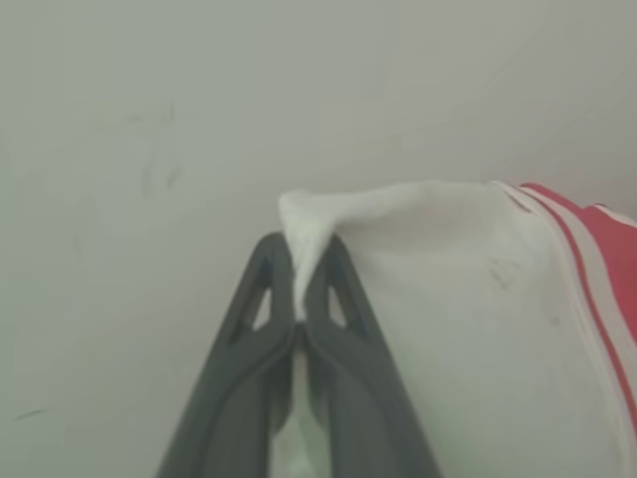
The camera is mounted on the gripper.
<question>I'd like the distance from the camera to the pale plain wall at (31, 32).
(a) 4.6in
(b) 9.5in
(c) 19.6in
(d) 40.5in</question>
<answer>b</answer>
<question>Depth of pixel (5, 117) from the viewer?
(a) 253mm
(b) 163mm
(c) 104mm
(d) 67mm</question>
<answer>a</answer>
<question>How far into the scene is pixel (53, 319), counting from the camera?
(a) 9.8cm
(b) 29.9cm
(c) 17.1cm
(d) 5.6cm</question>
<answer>b</answer>
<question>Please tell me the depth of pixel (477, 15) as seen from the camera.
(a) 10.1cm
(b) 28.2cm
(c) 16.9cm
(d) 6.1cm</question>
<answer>b</answer>
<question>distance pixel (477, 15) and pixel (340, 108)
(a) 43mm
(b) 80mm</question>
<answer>b</answer>
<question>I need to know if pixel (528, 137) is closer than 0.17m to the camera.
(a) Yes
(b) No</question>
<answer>b</answer>
